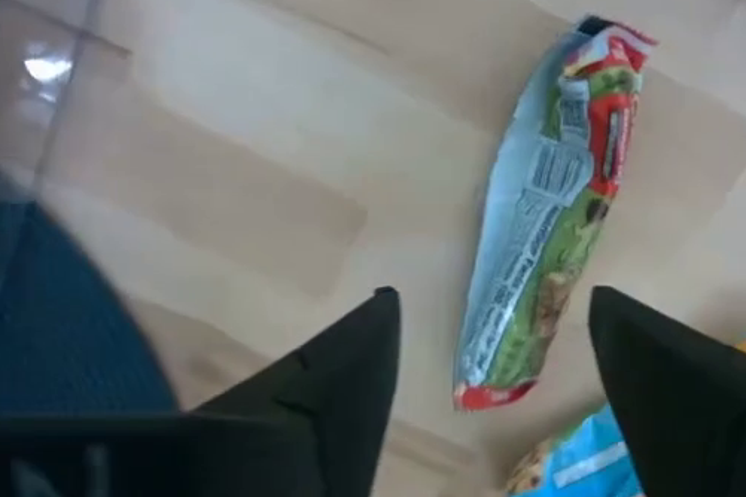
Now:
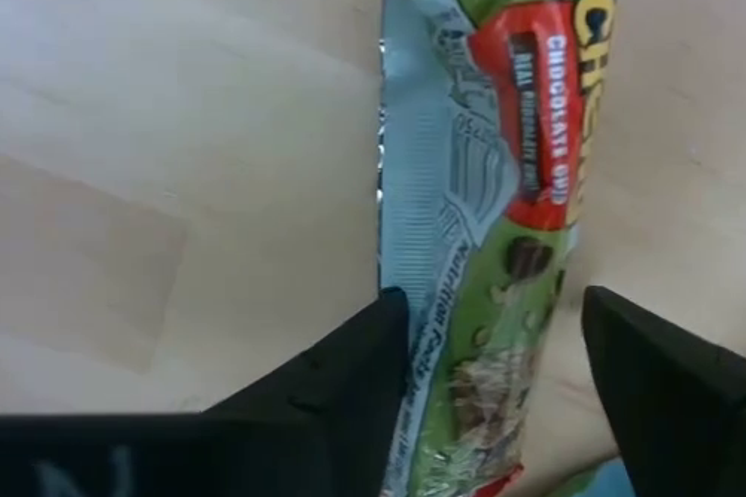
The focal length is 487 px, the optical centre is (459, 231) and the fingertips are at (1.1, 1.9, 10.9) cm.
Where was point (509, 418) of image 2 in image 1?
[559, 319]
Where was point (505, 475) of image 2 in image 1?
[530, 382]
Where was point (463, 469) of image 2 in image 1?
[527, 354]
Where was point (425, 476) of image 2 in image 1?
[506, 353]
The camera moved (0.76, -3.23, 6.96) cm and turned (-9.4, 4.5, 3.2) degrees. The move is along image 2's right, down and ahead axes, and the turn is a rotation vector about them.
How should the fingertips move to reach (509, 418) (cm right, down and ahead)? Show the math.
Match in image 1: (559, 319)
Lens distortion: small
With the camera's turn undone = (559, 319) rotated by (9.4, -4.5, -3.2) degrees = (521, 233)
Disparity in y = 233 - 418 = -185 px
Pixels from centre = 233 - 231 = 2 px
Depth = (focal length * move down - pixels from centre * move ahead) / disparity = (487 * (-3.23) - 2 * 6.96) / (-185) = (-1573.01 - 13.92) / (-185) = -1586.93 / (-185) = 8.6 cm
Right of the camera = (x - centre x) * depth / focal length = (509 - 459) * 8.6 / 487 = 0.9 cm
Down from the camera = (y - centre y) * depth / focal length = (418 - 231) * 8.6 / 487 = 3.3 cm
From the fingertips = (right, down, depth) - fingertips = (0.9, 3.3, 8.6) - (1.1, 1.9, 10.9) = (-0.2, 1.4, -2.3) cm
If I closed now, would that point be between the fingertips? maybe
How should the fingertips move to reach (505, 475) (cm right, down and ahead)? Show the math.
Match in image 1: (530, 382)
Lens distortion: small
With the camera's turn undone = (530, 382) rotated by (9.4, -4.5, -3.2) degrees = (495, 294)
Disparity in y = 294 - 475 = -181 px
Pixels from centre = 294 - 231 = 63 px
Depth = (focal length * move down - pixels from centre * move ahead) / disparity = (487 * (-3.23) - 63 * 6.96) / (-181) = (-1573.01 - 438.48) / (-181) = -2011.49 / (-181) = 11.1 cm
Right of the camera = (x - centre x) * depth / focal length = (505 - 459) * 11.1 / 487 = 1.0 cm
Down from the camera = (y - centre y) * depth / focal length = (475 - 231) * 11.1 / 487 = 5.6 cm
From the fingertips = (right, down, depth) - fingertips = (1.0, 5.6, 11.1) - (1.1, 1.9, 10.9) = (-0.1, 3.7, 0.2) cm
If I closed now, would that point be between the fingertips? no
